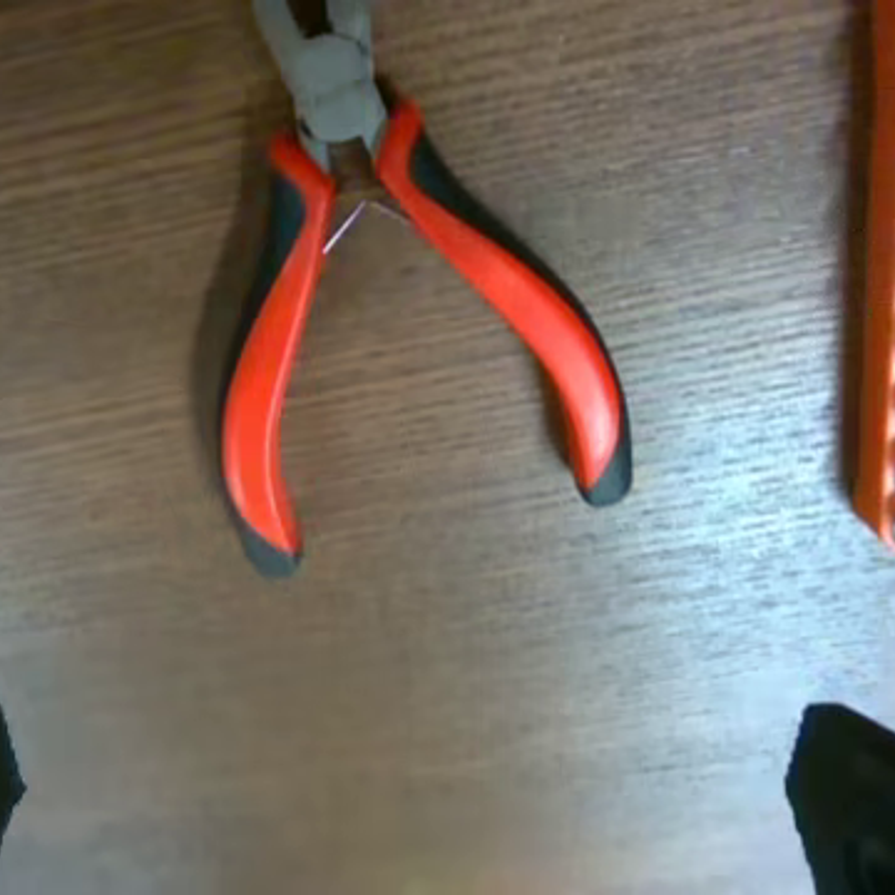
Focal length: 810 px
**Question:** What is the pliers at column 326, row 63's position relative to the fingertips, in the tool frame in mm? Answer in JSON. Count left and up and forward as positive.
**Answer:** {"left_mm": 10, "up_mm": 73, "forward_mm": 62}

